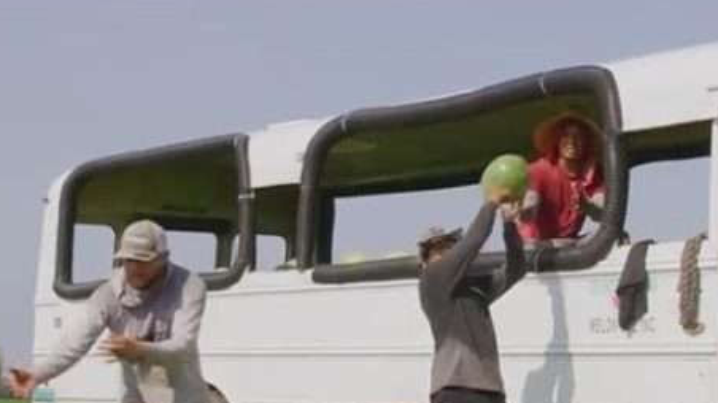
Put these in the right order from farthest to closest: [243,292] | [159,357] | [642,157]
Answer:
1. [243,292]
2. [642,157]
3. [159,357]

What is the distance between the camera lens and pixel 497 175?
10.5 meters

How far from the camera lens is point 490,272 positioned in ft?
35.9

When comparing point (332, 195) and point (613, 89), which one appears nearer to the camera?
point (613, 89)

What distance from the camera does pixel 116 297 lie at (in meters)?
10.1

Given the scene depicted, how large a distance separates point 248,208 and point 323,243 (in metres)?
0.97

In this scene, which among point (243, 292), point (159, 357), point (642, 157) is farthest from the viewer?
point (243, 292)

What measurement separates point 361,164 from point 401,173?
0.34 meters

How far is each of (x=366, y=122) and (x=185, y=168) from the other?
278cm

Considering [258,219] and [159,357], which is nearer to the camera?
[159,357]

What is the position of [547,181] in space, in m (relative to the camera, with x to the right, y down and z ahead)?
(1.11, -0.12, 11.49)

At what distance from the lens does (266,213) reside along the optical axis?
14372 millimetres

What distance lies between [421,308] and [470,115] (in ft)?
4.62

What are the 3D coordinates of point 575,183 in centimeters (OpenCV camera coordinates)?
(128, -11, 1149)

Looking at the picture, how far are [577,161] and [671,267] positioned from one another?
1.36m

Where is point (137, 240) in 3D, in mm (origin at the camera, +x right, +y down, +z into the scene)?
(-1103, 195, 9840)

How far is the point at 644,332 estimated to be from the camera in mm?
10491

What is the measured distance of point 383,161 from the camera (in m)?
13.8

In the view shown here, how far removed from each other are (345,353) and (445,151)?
162 centimetres

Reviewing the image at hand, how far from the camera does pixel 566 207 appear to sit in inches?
451

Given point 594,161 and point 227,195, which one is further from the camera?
point 227,195

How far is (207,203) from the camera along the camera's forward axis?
15.9 metres

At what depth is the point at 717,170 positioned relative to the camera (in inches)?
405
